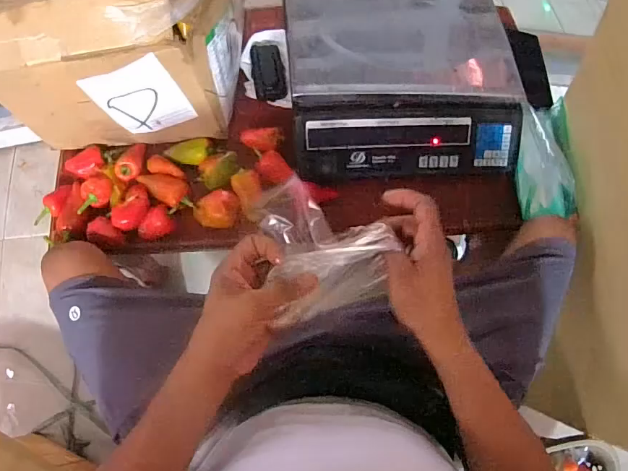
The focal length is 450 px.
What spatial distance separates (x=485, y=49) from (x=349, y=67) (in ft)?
0.714

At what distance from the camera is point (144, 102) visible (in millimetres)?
522

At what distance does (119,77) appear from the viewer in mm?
459

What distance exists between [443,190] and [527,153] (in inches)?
5.87

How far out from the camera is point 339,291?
1.423 ft

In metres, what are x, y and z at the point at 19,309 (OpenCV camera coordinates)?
(-0.817, 0.218, 1.037)

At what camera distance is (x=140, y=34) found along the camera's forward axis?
396 millimetres

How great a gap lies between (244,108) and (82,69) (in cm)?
30.1

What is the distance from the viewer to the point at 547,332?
1.672 ft

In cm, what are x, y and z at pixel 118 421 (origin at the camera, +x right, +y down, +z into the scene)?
(-23.0, 22.9, 46.8)

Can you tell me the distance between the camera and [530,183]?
0.584m

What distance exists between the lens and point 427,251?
16.17 inches

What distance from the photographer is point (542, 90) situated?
0.708m

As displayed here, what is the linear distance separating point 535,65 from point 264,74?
50.5 centimetres

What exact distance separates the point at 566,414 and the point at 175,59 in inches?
34.12

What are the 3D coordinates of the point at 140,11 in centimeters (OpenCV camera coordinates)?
(-16.5, -22.3, 37.5)

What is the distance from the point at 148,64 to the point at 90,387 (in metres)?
0.404

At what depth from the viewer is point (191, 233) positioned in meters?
0.613
